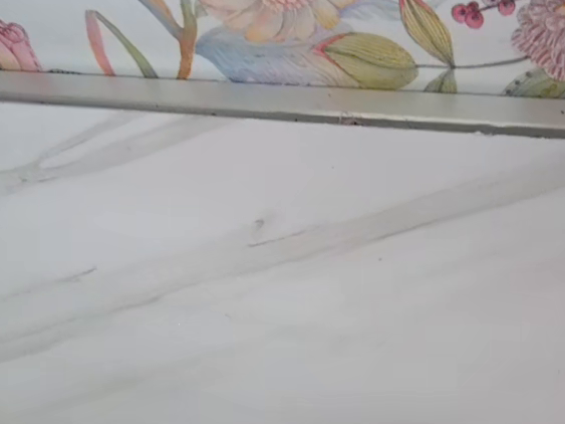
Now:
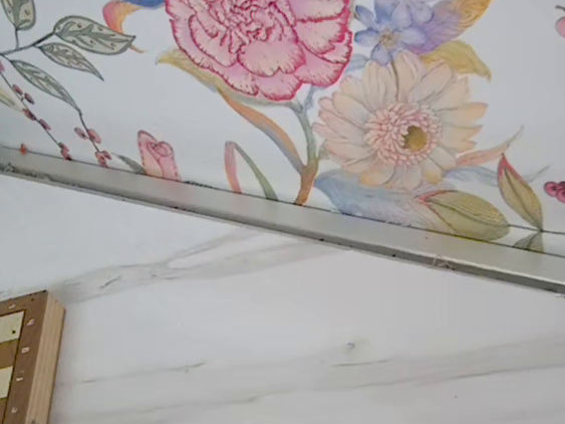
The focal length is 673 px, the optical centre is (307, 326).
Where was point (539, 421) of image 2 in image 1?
[472, 271]
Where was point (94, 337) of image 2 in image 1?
out of view
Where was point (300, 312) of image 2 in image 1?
[197, 196]
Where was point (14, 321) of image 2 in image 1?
out of view
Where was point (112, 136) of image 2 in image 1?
out of view
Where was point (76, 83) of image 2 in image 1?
out of view
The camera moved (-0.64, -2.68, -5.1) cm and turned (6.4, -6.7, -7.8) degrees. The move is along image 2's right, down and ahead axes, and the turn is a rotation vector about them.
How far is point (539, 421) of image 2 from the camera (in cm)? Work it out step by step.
In image 1: (472, 271)
Lens distortion: small, but non-square pixels can throw off triangulation
Depth by eye ~ 42.7 cm
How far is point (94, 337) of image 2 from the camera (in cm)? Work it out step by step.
In image 1: out of view, so can't triangulate
Depth by eye ~ 57.1 cm
